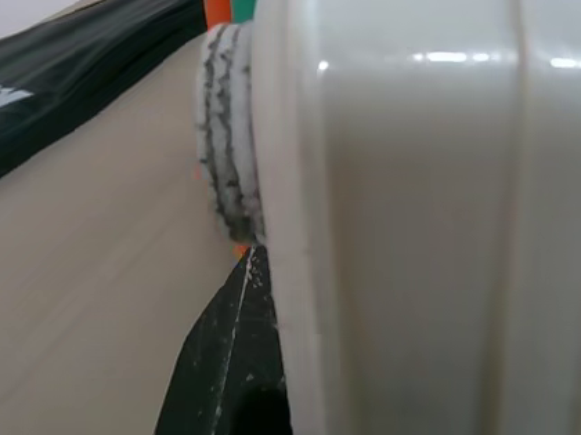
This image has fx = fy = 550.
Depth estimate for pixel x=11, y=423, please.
Roughly 27.2 cm.
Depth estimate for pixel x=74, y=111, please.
Roughly 47.5 cm.
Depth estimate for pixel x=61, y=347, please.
Roughly 30.0 cm.
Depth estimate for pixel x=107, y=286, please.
Roughly 32.7 cm.
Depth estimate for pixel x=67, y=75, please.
Roughly 48.2 cm.
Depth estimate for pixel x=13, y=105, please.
Roughly 45.3 cm.
